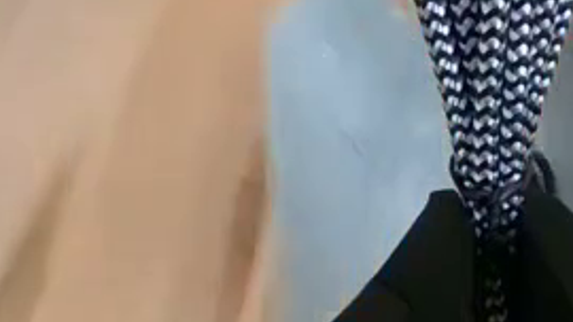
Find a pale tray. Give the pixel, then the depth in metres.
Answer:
(334, 81), 0.308 metres

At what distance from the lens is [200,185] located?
315mm

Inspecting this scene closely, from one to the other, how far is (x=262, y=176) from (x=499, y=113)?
0.730 feet

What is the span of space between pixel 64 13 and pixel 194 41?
0.09m

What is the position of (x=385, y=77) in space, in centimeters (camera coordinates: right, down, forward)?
(4.4, -3.7, 30.0)

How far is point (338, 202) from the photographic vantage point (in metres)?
0.28

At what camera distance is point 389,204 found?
0.906ft

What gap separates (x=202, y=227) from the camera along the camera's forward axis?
12.01 inches

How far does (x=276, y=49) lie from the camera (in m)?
0.33

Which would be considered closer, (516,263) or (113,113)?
(516,263)

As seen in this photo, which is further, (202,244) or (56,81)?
(56,81)

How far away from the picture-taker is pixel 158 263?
1.004ft

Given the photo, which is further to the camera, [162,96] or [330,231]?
[162,96]

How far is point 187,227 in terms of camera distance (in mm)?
308

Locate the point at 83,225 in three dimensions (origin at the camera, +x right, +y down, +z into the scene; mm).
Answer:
(-87, 28, 329)

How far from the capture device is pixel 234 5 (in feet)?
1.16

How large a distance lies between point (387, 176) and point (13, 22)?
0.799 ft

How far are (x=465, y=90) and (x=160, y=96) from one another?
27.3cm
